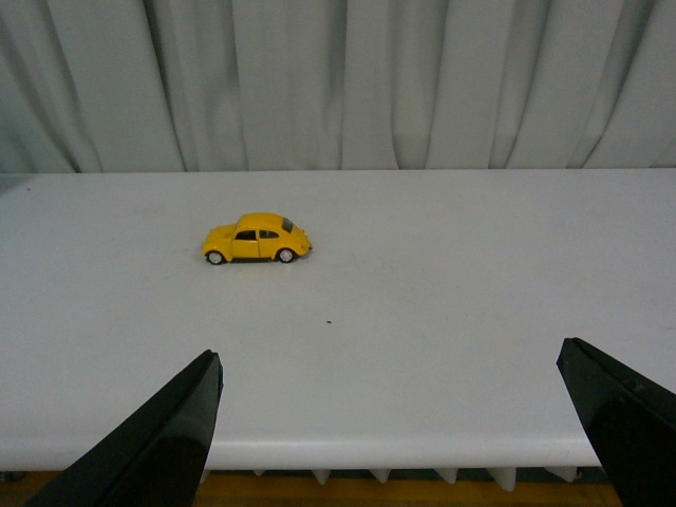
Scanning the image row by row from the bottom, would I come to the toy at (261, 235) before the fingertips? no
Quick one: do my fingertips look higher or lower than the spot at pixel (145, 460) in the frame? higher
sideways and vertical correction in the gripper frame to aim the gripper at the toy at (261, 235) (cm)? left: 9.3, then down: 13.8
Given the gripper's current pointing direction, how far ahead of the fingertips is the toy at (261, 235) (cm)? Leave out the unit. 33.5
